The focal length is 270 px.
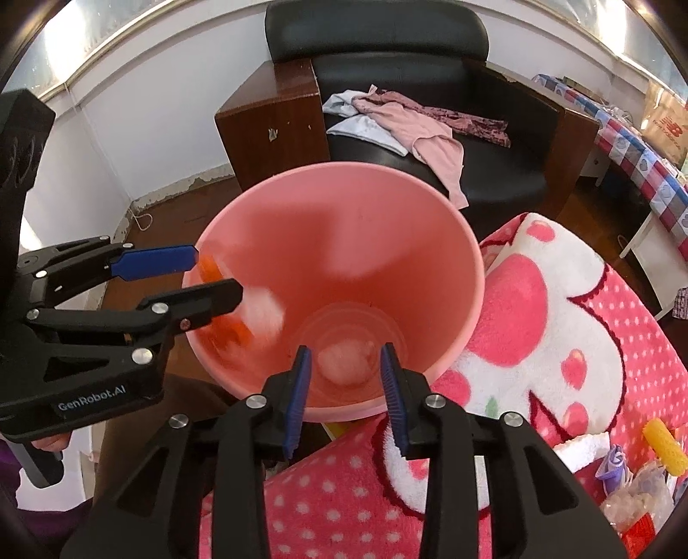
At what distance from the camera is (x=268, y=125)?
374 mm

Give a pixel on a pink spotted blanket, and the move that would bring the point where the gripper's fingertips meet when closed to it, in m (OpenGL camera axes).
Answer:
[559,300], offset (0.178, 0.022, -0.038)

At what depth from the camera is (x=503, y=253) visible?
0.218 meters

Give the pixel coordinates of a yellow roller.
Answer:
(664,447)

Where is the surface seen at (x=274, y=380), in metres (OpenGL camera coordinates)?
(-0.028, -0.038, -0.097)

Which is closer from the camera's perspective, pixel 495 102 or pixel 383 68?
pixel 495 102

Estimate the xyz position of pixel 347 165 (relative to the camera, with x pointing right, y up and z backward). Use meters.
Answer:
(0.002, 0.114, -0.240)

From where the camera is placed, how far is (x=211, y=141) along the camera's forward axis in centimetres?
103.8

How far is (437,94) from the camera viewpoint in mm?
697

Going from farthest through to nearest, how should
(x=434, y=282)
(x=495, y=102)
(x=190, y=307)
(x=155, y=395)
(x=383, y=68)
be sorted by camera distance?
1. (x=383, y=68)
2. (x=495, y=102)
3. (x=434, y=282)
4. (x=190, y=307)
5. (x=155, y=395)

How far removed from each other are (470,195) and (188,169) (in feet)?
4.376

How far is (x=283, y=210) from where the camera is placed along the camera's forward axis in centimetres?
26.2

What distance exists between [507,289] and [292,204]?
21.7 centimetres

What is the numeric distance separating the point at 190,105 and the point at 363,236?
1.170 metres

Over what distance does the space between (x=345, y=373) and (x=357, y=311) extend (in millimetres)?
91

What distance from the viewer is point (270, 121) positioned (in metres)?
0.368

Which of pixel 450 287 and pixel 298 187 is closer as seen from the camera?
pixel 450 287

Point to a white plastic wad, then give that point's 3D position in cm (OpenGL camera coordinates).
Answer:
(344, 361), at (-0.1, -10.2, -33.8)

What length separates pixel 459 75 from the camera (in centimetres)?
65.2

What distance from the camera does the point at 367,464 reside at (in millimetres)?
125
